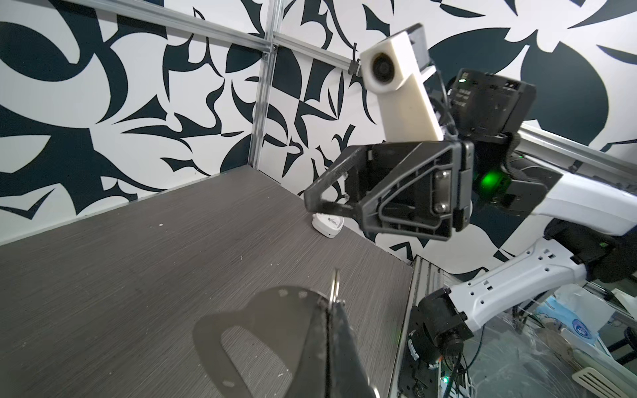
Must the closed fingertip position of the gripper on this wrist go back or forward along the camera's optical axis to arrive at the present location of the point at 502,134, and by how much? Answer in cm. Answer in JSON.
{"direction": "forward", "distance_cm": 12.4}

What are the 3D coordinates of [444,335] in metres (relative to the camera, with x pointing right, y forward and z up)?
(0.211, 0.400, -0.244)

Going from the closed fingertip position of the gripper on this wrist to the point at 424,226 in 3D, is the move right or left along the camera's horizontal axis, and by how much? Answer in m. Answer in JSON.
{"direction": "right", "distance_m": 0.068}

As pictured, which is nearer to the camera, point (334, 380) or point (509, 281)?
point (334, 380)

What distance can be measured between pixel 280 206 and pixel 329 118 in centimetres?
32.5

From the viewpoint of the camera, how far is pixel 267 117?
874 mm

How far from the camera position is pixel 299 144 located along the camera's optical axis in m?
0.845

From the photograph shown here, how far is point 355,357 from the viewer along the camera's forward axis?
0.223 ft

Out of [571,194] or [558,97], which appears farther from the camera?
[558,97]

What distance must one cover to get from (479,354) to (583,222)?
15.38 inches

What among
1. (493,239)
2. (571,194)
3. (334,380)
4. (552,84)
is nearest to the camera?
(334,380)

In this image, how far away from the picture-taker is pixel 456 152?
0.505ft

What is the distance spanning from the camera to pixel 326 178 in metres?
0.171

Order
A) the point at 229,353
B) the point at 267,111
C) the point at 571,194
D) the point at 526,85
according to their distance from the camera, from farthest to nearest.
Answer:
1. the point at 267,111
2. the point at 229,353
3. the point at 571,194
4. the point at 526,85

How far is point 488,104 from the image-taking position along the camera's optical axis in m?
0.204

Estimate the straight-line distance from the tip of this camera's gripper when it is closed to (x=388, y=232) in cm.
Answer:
6.8

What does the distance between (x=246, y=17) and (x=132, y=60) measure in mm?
333

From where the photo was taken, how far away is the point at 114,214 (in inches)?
20.78

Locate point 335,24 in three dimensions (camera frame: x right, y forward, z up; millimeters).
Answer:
(26, 665, 463)

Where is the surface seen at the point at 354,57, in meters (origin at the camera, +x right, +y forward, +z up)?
(0.079, 0.637, 0.354)

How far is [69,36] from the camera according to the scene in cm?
39.5

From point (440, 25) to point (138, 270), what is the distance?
0.855 m

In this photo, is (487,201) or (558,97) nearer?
(487,201)

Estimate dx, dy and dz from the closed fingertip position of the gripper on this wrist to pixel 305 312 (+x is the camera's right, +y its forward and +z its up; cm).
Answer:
(-4.0, 33.9, -17.1)

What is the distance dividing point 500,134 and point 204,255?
1.880ft

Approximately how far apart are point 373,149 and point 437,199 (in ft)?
0.229

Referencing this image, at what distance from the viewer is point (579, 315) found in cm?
63.2
